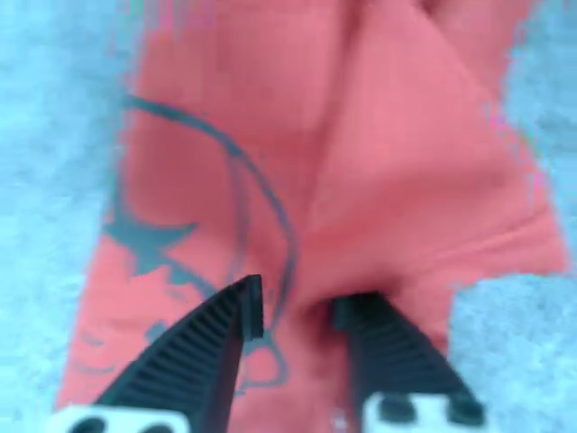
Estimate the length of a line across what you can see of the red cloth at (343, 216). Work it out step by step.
Real size ~ 15.8 cm
Edge pixels: (105, 216), (554, 216)
Size in pixels = 554 - 105 = 449 px
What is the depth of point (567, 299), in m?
0.143
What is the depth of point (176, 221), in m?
0.146
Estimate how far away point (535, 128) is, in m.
0.132
